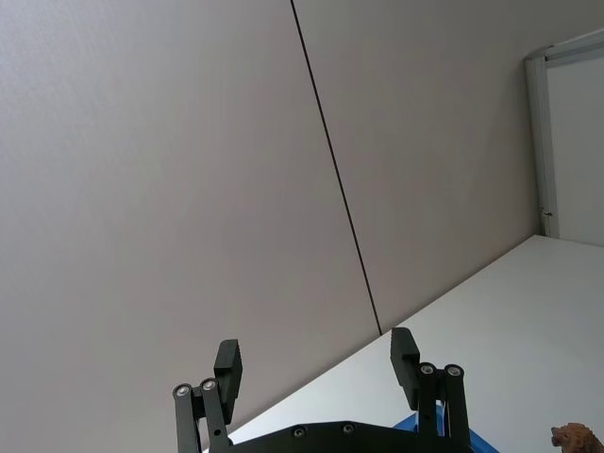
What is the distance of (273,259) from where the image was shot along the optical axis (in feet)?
1.70

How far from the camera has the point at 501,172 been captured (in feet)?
2.28

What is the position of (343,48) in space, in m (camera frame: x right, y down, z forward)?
(0.056, -0.240, 0.516)

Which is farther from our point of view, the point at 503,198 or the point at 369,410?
the point at 503,198

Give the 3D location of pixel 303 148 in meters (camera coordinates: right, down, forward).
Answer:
(0.000, -0.100, 0.514)

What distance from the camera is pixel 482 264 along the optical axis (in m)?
0.72

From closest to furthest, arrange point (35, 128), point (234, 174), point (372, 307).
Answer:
point (35, 128)
point (234, 174)
point (372, 307)

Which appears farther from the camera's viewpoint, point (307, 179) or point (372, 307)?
point (372, 307)

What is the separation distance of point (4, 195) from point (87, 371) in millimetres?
210

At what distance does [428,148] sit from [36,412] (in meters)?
0.63

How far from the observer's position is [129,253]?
0.43 metres

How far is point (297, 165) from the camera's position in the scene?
514 millimetres

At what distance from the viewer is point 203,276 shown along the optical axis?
0.47 m

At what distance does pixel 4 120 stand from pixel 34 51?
7.4 cm

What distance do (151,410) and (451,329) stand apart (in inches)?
17.30

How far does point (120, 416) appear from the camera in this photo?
0.44m

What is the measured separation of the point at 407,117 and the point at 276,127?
220 millimetres

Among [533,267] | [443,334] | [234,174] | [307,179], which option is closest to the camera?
[234,174]

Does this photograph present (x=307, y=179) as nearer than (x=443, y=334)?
Yes

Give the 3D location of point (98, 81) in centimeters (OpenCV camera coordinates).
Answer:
(-21.8, -14.8, 39.2)

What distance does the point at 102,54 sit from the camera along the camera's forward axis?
39.0 centimetres

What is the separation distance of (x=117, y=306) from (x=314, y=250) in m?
0.27

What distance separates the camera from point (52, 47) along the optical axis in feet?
1.21
